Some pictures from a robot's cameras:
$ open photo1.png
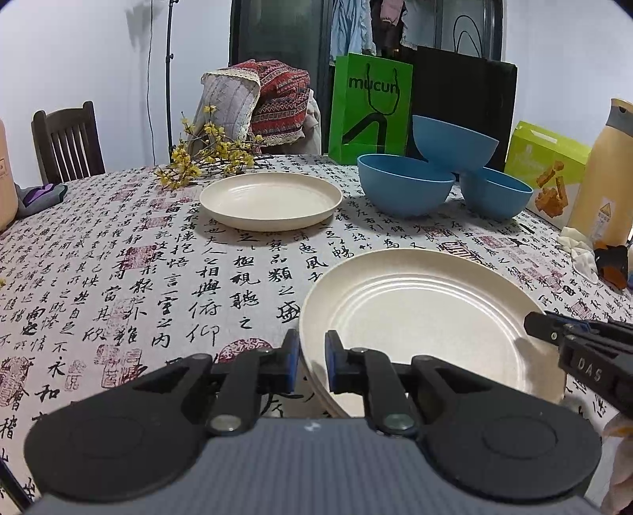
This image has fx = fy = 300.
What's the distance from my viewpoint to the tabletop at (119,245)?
Approx. 1.1 ft.
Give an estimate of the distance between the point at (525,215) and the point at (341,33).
Approx. 8.8 ft.
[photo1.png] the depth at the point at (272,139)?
Approx. 3.7 ft.
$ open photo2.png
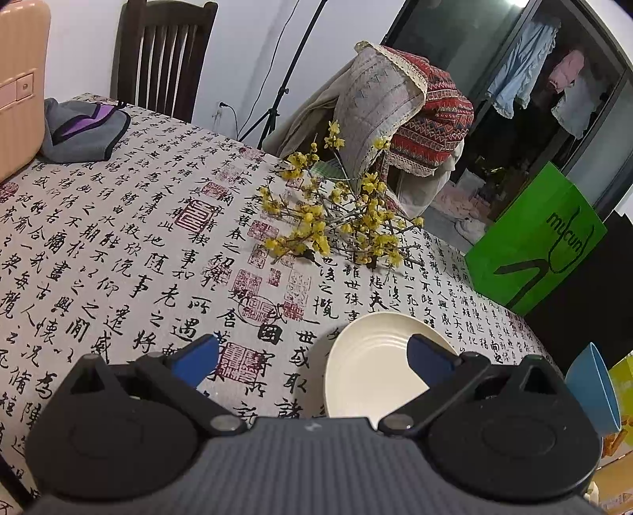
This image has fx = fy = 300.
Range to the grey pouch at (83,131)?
Approx. 1.1 ft.
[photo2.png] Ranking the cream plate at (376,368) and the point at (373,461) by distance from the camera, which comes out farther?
The cream plate at (376,368).
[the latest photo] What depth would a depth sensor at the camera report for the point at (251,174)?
Approx. 1.5 ft.
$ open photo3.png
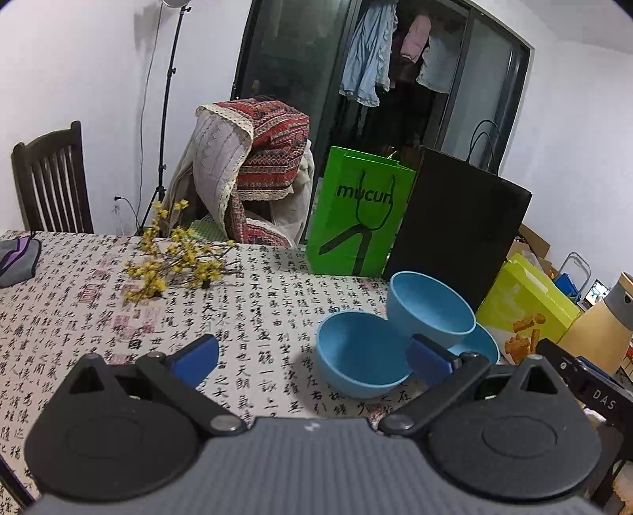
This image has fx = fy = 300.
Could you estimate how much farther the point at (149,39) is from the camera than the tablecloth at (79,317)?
Approx. 2.5 ft.
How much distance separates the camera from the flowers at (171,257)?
Approx. 1.8 ft.
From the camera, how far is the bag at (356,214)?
Approx. 2.0 ft.
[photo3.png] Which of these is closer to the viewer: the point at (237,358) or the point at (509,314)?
The point at (237,358).
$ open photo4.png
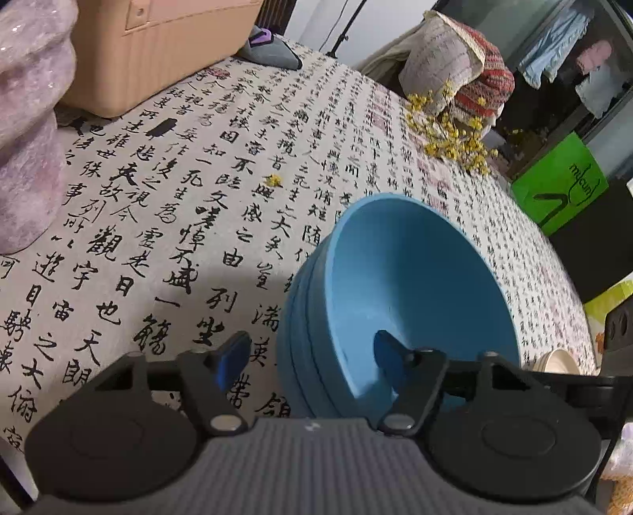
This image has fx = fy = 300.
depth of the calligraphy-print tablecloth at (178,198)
Approx. 0.8 ft.
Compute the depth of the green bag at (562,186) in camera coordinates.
Approx. 1.9 ft.
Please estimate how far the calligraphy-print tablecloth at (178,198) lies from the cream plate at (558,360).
Approx. 1.9 ft.
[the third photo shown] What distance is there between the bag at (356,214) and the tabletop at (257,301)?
Approx. 0.9 ft.
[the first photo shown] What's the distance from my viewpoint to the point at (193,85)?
Approx. 5.0 ft.
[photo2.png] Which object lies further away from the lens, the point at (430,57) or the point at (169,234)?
The point at (430,57).
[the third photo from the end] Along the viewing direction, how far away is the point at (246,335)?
Approx. 0.9 ft.
